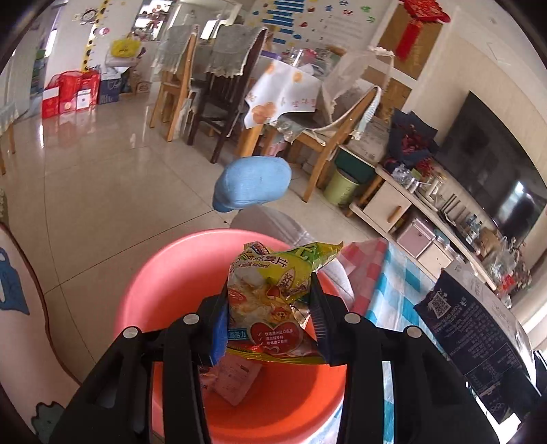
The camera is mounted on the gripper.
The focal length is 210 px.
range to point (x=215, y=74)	96.3 cm
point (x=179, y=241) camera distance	18.3 cm
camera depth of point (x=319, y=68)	99.7 cm
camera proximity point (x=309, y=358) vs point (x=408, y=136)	point (x=309, y=358)
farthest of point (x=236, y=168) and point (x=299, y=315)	point (x=236, y=168)
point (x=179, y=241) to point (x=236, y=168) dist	28.0 cm
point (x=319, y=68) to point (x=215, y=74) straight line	62.7 cm
